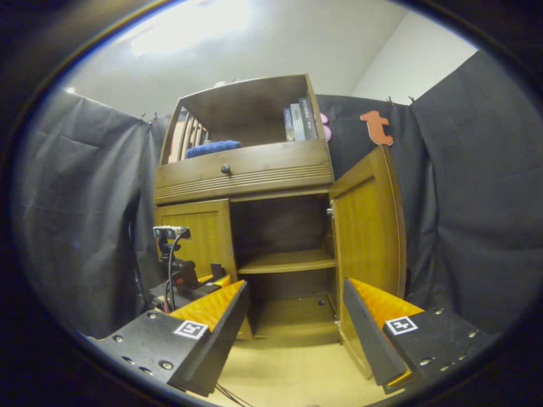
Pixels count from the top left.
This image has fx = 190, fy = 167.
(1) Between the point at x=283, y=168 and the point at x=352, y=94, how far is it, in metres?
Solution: 2.573
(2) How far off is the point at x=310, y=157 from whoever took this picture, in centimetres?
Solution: 46.9
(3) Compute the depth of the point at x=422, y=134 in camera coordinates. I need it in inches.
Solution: 31.4
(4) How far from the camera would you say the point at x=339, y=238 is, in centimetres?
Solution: 40.7
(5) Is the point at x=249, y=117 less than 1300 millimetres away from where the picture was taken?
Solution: yes
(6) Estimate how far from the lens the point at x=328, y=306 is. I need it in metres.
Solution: 0.619
